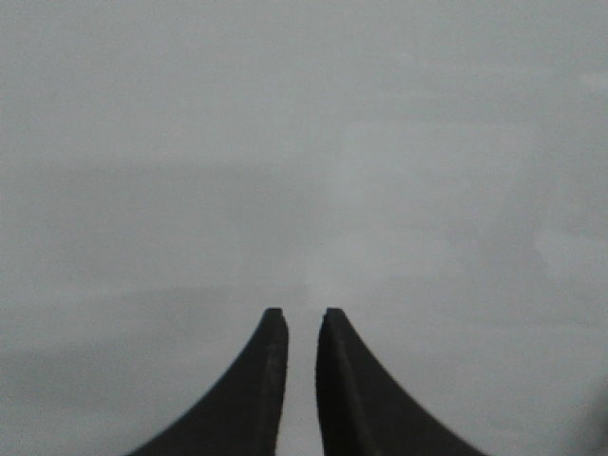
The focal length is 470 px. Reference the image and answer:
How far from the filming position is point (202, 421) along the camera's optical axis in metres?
0.07

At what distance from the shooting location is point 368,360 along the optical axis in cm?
9.0

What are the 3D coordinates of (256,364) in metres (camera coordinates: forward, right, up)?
(0.086, -0.009, -0.028)

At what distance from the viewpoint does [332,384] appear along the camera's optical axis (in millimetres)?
91

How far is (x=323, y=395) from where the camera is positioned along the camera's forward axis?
0.10 m

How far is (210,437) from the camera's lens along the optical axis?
0.208 feet

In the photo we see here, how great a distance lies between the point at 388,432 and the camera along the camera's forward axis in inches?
2.61

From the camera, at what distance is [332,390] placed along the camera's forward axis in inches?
3.54

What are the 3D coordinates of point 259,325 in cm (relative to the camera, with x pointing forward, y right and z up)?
(10.0, -1.0, -2.5)

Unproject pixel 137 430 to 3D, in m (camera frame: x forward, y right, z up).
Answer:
(0.213, -0.075, -0.100)

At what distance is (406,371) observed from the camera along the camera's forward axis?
0.26 m

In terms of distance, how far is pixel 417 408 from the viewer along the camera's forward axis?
2.85 inches
